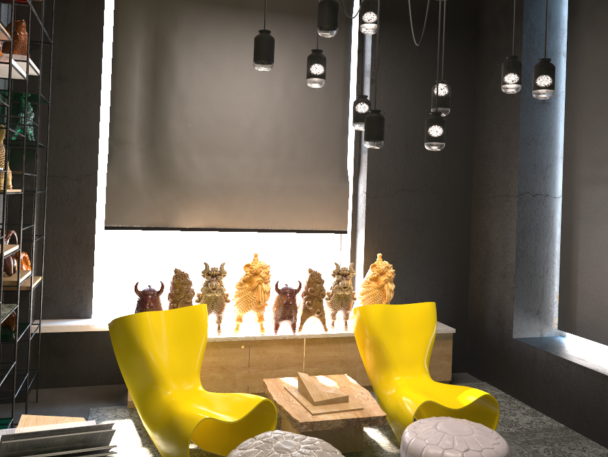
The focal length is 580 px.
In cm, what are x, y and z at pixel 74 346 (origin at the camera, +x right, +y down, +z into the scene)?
(-189, 97, 485)

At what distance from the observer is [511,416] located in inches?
180

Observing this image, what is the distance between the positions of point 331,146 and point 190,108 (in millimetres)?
1342

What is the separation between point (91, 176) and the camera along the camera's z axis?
4791 millimetres

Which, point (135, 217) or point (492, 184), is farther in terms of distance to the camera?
point (492, 184)

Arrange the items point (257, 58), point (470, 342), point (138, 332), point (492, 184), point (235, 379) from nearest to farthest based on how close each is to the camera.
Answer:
point (257, 58), point (138, 332), point (235, 379), point (492, 184), point (470, 342)

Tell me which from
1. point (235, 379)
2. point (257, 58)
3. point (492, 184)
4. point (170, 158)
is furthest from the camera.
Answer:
point (492, 184)

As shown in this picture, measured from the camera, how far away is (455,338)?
18.5 ft

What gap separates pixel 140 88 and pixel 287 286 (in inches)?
82.1

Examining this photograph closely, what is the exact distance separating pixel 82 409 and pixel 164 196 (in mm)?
1773

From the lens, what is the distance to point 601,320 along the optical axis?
4627 mm

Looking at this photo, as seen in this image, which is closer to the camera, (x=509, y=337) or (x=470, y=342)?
(x=509, y=337)

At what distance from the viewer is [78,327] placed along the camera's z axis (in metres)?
4.67

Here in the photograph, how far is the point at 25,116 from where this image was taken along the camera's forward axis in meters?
3.42

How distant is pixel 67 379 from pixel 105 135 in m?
2.08

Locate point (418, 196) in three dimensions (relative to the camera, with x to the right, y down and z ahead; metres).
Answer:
(1.07, -0.30, 5.43)

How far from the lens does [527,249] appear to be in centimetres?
500

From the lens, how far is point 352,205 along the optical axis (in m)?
5.47

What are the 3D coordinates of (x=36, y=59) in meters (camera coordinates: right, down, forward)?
(-2.05, -1.29, 4.34)

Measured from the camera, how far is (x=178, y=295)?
4.40m

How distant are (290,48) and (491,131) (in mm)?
2000

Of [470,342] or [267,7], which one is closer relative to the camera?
[267,7]

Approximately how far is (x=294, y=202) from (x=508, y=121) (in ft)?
6.67
